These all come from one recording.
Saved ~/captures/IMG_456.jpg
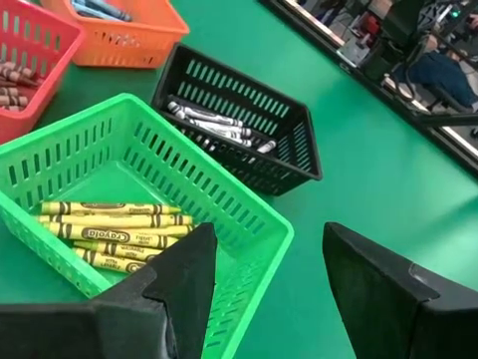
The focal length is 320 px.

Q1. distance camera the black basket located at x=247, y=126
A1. Approximately 0.363m.

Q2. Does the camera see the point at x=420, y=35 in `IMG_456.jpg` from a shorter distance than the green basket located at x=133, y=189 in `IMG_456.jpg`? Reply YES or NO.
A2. NO.

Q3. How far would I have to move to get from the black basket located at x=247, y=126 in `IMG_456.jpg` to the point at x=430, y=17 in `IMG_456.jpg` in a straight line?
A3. The distance is about 0.434m.

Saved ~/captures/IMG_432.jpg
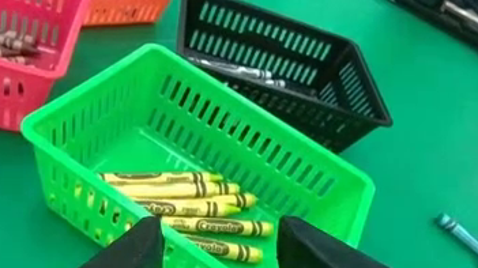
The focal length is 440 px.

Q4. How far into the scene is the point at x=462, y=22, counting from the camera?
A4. It's 0.724m away.

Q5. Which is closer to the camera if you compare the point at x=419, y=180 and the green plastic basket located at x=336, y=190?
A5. The nearer one is the green plastic basket located at x=336, y=190.

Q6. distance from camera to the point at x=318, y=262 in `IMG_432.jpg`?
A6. About 0.083m from the camera.

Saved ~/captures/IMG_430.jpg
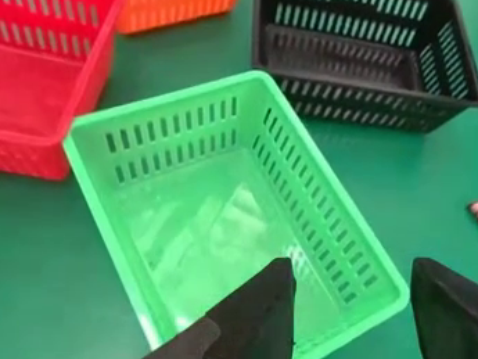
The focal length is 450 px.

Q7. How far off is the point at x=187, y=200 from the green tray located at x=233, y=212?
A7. Estimated: 0.028m.

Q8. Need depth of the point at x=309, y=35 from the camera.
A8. Close to 0.359m.

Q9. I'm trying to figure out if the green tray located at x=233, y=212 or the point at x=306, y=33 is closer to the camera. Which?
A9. Should be the green tray located at x=233, y=212.

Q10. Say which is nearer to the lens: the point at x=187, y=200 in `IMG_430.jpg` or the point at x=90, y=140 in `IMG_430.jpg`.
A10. Should be the point at x=90, y=140 in `IMG_430.jpg`.

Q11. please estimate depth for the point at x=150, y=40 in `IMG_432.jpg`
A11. Its depth is about 0.365m.

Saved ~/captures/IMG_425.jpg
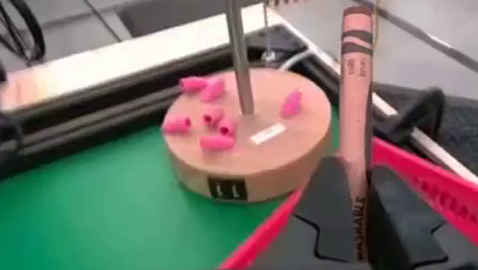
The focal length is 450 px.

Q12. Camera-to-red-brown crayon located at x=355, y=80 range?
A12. It's roughly 0.106m from the lens.

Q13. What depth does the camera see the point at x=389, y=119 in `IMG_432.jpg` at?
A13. Close to 0.317m.

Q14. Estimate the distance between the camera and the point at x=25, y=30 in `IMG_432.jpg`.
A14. Maybe 0.286m.

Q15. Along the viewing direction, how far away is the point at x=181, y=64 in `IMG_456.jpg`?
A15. Roughly 0.317m.

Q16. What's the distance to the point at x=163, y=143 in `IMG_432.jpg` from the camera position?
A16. I'd estimate 0.281m.

